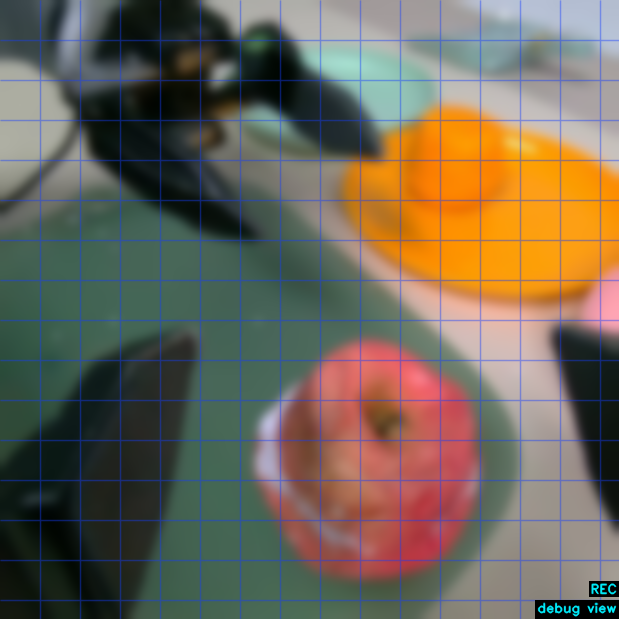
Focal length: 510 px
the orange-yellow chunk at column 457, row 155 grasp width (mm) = 66
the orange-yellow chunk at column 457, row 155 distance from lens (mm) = 334
